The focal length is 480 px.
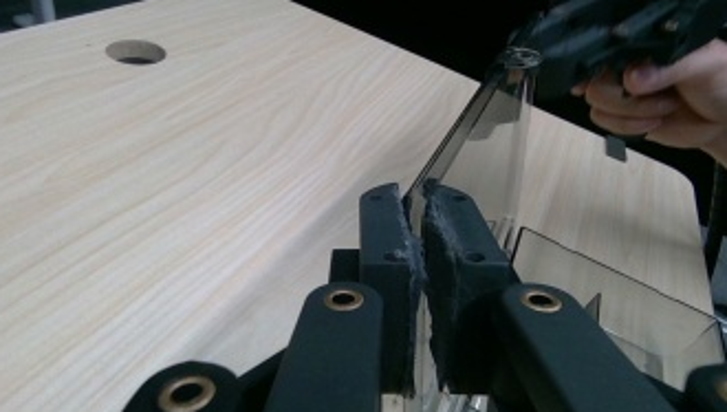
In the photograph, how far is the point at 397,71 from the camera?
529 millimetres

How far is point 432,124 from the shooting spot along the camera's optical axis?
45.7 centimetres

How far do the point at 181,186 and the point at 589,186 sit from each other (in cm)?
35.2

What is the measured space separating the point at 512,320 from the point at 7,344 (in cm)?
23.8

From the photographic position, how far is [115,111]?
14.14 inches

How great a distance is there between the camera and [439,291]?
85 mm

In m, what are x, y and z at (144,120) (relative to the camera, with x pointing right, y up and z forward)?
(-0.165, 0.065, 0.360)

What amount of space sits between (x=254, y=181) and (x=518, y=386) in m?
0.29

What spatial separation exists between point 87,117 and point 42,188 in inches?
3.09

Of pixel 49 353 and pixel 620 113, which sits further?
pixel 620 113

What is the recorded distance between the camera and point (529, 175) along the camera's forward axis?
43.1 cm

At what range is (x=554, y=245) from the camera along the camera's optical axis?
290mm

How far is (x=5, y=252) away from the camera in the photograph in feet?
0.82

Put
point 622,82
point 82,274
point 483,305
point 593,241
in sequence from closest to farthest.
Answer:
point 483,305 < point 82,274 < point 622,82 < point 593,241

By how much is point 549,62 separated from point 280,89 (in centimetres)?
27.5

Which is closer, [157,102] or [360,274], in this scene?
[360,274]

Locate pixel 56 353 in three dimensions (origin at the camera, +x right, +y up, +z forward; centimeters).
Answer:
(-13.9, -6.7, 21.9)

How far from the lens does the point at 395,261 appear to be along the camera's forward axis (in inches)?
3.26

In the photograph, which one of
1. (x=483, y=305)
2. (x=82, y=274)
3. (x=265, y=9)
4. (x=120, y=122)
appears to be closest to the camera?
(x=483, y=305)

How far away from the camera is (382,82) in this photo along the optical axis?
0.50 meters

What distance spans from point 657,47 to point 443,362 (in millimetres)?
224

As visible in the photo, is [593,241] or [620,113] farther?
[593,241]

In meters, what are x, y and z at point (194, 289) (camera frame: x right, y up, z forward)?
(-0.091, -0.045, 0.261)
